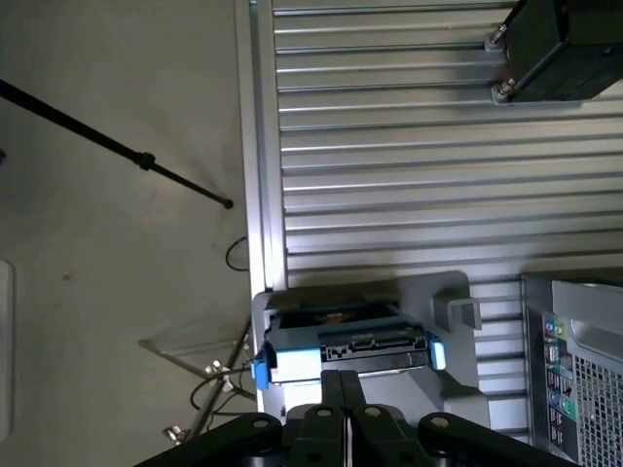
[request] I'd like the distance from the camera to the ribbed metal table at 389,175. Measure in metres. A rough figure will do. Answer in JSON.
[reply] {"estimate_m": 0.39}
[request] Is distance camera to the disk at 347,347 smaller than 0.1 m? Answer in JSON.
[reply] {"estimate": false}
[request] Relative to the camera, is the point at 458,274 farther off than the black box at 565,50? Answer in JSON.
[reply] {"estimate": true}
